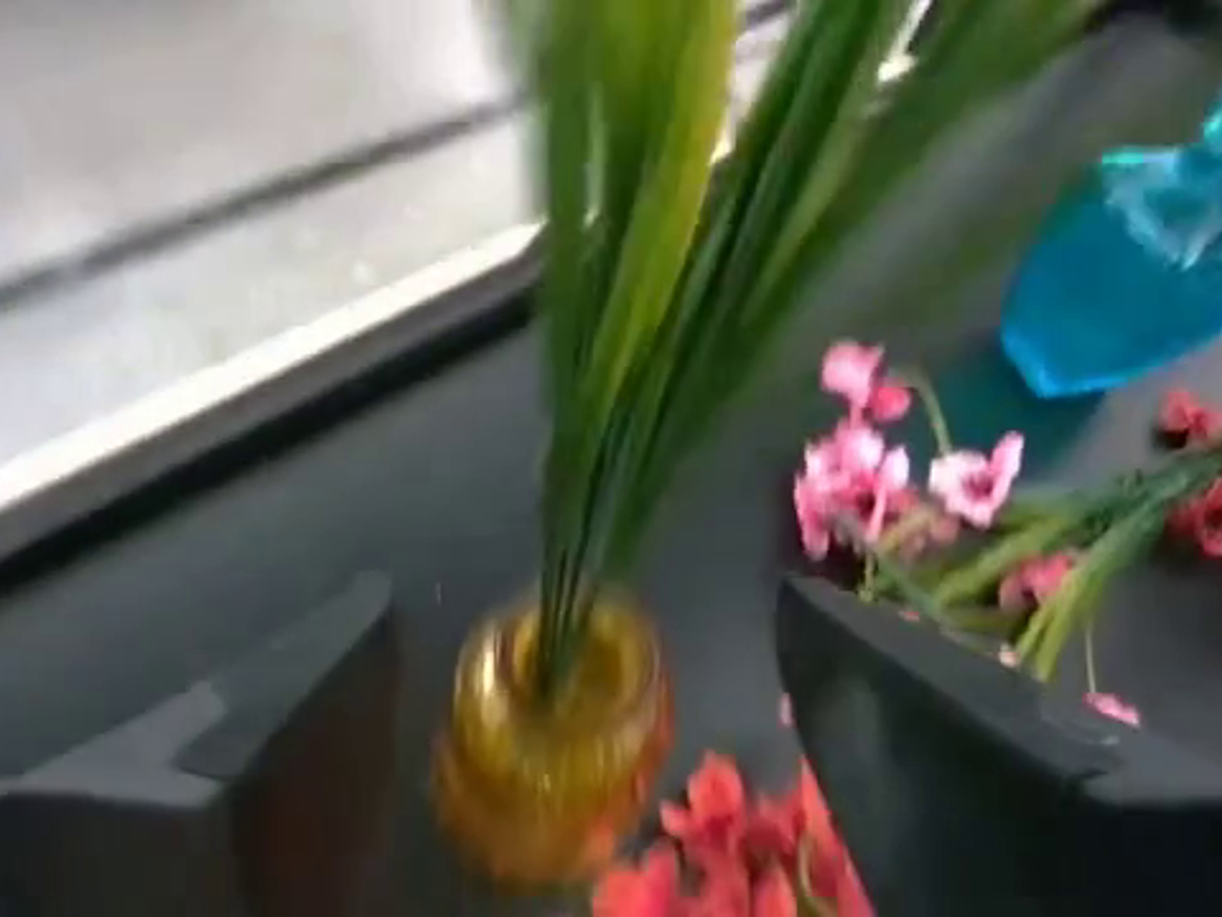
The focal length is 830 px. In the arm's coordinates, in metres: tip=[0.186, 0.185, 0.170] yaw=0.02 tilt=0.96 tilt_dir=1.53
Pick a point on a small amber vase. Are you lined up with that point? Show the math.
Small amber vase: pixel (551, 739)
Where the gripper would land if lowered vertically: (533, 783)
Gap right in the image ≈ 0.003 m
Gap up in the image ≈ 0.007 m
Image right, in the arm's axes = (cos(yaw), sin(yaw)) = (cos(0.02), sin(0.02)) = (1.000, 0.020)
Image up, in the arm's axes = (-sin(yaw), cos(yaw)) = (-0.020, 1.000)
Move = gap right · image right + gap up · image up = 0.003 · (1.000, 0.020) + 0.007 · (-0.020, 1.000) = (0.003, 0.007) m
Target = tip + move = (0.186, 0.185) + (0.003, 0.007) = (0.189, 0.192) m
Distance to move = √(0.003² + 0.007²) = 0.008 m
Lined up (within 0.02 m)? 0.008 < 0.02, so yes
